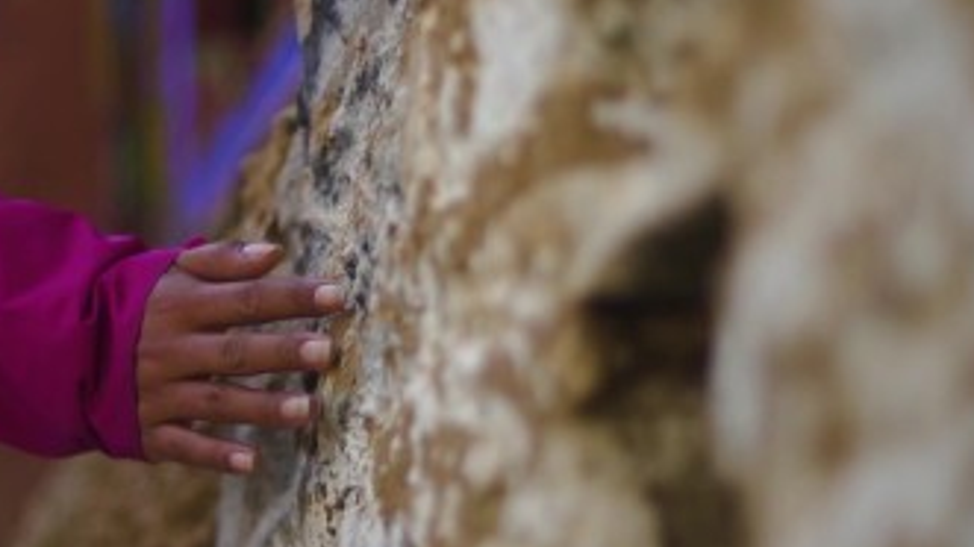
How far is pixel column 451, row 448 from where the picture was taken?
about 1.42 m

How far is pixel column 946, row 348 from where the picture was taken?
about 1.17 m

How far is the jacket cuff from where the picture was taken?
about 1.66 m

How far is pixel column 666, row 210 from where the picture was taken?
about 1.30 m

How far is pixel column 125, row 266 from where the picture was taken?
about 1.68 m

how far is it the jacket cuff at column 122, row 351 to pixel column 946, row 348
about 0.59 m

